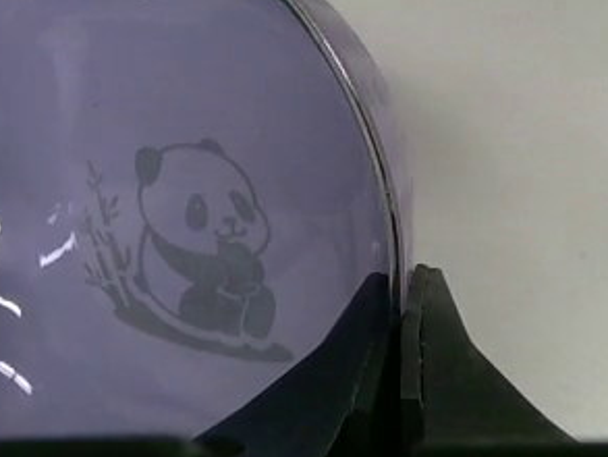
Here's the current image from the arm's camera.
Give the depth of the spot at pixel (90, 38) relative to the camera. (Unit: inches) 7.0 in
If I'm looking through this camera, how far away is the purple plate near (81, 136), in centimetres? 18.7 cm
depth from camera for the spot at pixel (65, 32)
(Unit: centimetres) 17.8 cm
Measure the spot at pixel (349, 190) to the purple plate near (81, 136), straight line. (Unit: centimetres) 6.2 cm
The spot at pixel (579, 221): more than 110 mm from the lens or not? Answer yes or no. Yes
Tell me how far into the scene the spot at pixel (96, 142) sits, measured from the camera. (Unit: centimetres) 18.6 cm
